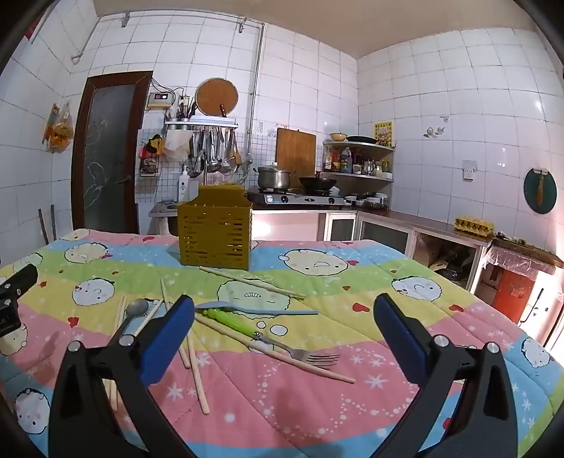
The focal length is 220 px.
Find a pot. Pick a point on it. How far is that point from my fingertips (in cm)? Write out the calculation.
Where the fingertips would meet: at (284, 291), depth ~ 12.9 cm
Pot: at (273, 177), depth ~ 151.6 cm
Forward = object depth - fingertip depth = 151.6 - 12.9 = 138.7 cm
Right of the fingertips ~ -6.7 cm
Down from the fingertips ~ -42.1 cm
Distance = sqrt(forward**2 + right**2 + down**2) = sqrt(138.7**2 + (-6.7)**2 + (-42.1)**2) = 145.1 cm
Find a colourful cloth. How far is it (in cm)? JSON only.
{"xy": [273, 409], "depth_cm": 13.7}
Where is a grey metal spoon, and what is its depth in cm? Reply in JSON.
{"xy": [138, 307], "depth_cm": 23.9}
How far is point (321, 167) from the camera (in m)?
2.146
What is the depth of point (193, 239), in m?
0.418
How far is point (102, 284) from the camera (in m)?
0.281
